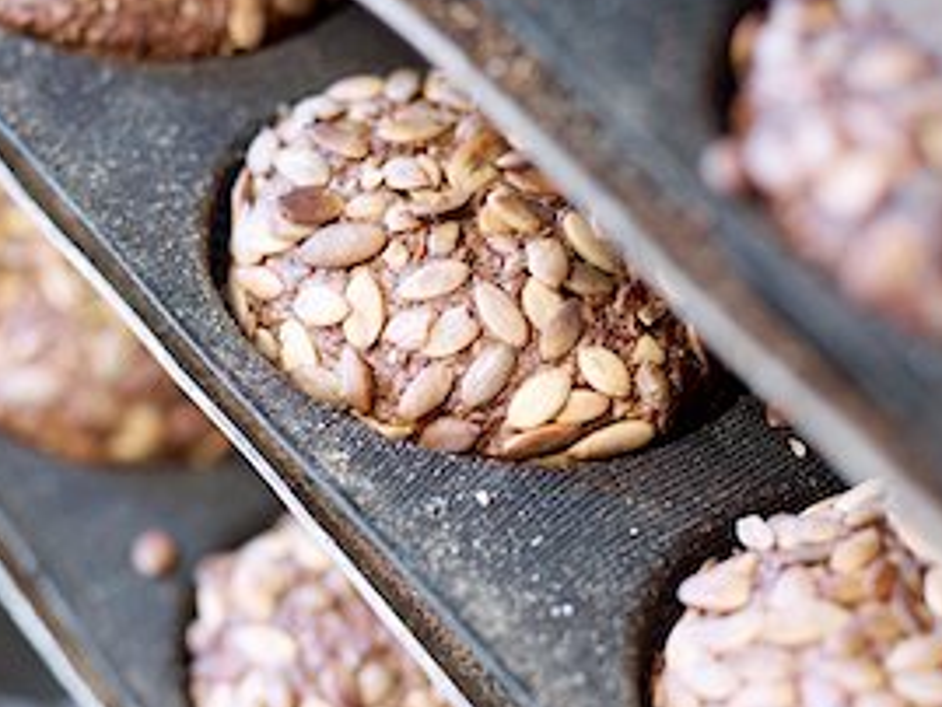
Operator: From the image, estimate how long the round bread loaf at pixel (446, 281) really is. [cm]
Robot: 10.0 cm
